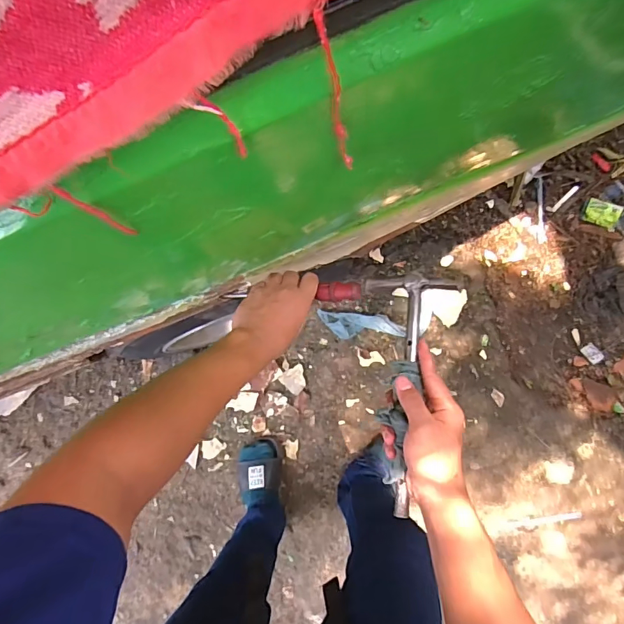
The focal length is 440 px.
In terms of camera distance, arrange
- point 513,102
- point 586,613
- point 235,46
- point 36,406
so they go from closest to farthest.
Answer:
point 235,46 < point 513,102 < point 586,613 < point 36,406

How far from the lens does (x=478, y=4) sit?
232 millimetres

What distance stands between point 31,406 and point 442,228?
49.09 inches

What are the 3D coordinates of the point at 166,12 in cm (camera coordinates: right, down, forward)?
(-6.2, -12.7, 18.5)

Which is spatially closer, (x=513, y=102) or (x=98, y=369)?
(x=513, y=102)

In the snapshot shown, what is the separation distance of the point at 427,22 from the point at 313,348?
38.12 inches

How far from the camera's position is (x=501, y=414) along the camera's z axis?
1.107 m

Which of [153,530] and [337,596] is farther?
[153,530]

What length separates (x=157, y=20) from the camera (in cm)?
18.7

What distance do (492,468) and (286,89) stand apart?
1.110m

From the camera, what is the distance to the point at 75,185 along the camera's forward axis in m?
0.251

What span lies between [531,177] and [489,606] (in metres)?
1.054

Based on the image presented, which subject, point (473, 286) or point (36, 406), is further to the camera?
point (36, 406)

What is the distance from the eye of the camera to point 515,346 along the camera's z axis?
111.9cm

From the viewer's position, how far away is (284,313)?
0.509 meters

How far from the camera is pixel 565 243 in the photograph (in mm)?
1117

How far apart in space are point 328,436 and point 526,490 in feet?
1.664

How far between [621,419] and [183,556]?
1183 mm

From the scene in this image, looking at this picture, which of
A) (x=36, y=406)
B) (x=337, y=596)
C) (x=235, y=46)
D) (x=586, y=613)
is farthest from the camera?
(x=36, y=406)

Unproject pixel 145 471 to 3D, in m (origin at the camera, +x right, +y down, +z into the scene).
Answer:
(-0.119, 0.115, 0.315)

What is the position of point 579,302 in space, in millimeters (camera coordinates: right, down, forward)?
(673, -23, 1105)

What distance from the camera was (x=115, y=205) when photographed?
27.8 centimetres

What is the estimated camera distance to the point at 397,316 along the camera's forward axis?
1134 millimetres
